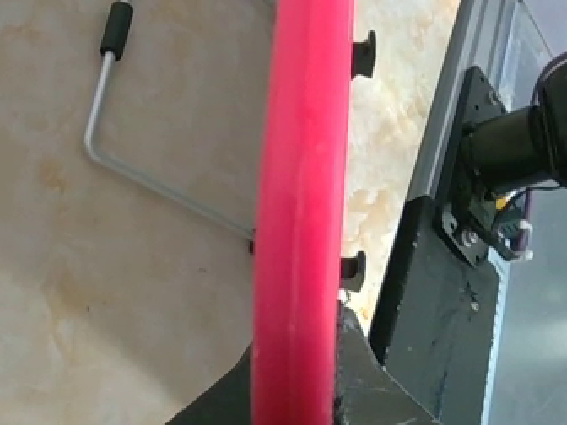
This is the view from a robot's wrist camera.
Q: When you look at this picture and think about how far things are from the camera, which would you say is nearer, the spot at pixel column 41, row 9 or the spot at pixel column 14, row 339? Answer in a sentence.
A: Between the spot at pixel column 41, row 9 and the spot at pixel column 14, row 339, the lens is nearest to the spot at pixel column 14, row 339.
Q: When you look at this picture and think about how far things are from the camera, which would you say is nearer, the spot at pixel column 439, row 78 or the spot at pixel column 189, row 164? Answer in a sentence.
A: Between the spot at pixel column 439, row 78 and the spot at pixel column 189, row 164, the lens is nearest to the spot at pixel column 189, row 164.
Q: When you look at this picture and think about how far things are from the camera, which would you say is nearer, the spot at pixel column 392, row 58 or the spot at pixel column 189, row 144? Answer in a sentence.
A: Between the spot at pixel column 392, row 58 and the spot at pixel column 189, row 144, the lens is nearest to the spot at pixel column 189, row 144.
